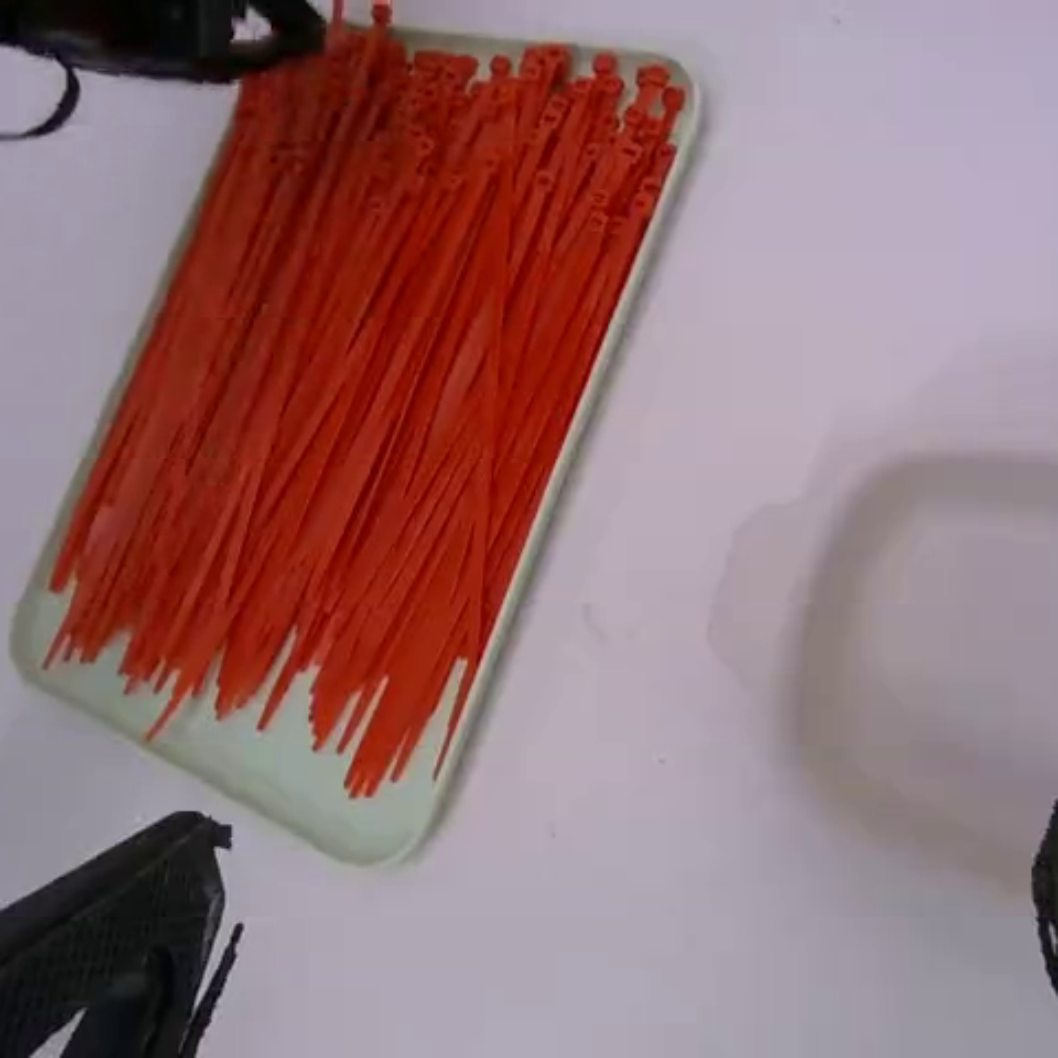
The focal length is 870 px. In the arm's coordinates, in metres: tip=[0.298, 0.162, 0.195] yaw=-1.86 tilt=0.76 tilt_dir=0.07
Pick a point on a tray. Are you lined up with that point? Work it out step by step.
Tray: pixel (270, 770)
Going straight down, the gripper lands at: (841, 787)
Error right in the picture ≈ -0.246 m
Error up in the picture ≈ 0.006 m
Picture right, in the arm's axes = (cos(yaw), sin(yaw)) = (cos(-1.86), sin(-1.86)) = (-0.285, -0.958)
Picture up, in the arm's axes = (-sin(yaw), cos(yaw)) = (0.958, -0.285)
Move = error right · picture right + error up · picture up = -0.246 · (-0.285, -0.958) + 0.006 · (0.958, -0.285) = (0.076, 0.234) m
Goal = tip + move = (0.298, 0.162) + (0.076, 0.234) = (0.374, 0.396) m
Distance to move = √(0.076² + 0.234²) = 0.246 m
Lined up (within 0.02 m)? 0.246 ≥ 0.02, so no
